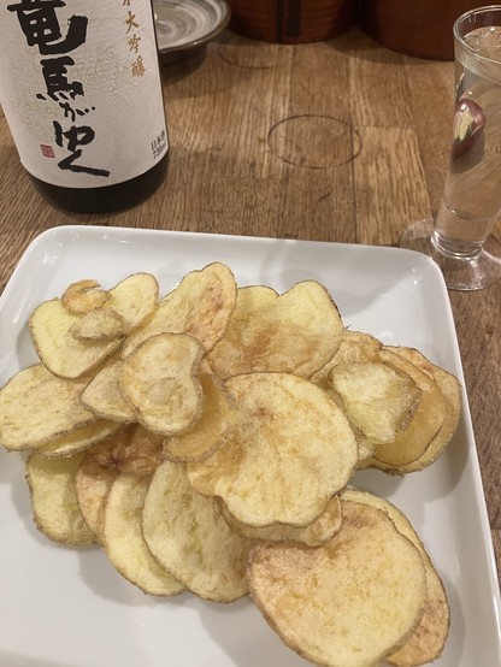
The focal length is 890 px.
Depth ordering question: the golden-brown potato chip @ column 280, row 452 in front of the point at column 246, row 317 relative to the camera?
yes
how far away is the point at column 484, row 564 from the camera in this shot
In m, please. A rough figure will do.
0.32m
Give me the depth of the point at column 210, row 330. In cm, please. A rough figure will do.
34cm
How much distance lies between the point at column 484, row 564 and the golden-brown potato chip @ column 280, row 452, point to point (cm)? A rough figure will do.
9cm
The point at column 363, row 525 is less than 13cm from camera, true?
no
